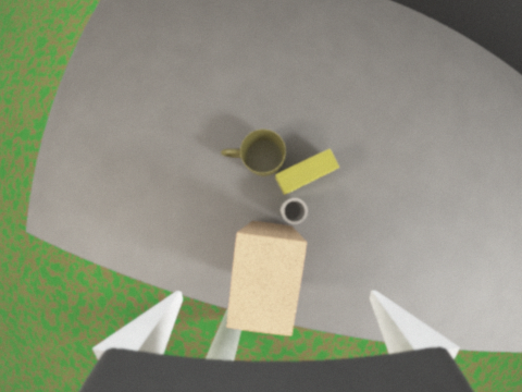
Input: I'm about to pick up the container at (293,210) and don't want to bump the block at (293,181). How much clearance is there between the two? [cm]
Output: 1 cm.
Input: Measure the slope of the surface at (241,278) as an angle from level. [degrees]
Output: 0°.
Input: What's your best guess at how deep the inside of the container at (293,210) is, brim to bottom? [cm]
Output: 7 cm.
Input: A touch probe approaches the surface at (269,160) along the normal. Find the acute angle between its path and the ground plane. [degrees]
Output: 90°.
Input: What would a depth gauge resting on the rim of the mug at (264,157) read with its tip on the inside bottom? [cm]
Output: 7 cm.
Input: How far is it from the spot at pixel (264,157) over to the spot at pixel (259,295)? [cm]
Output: 30 cm.
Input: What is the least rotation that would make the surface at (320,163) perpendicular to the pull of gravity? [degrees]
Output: 0°.
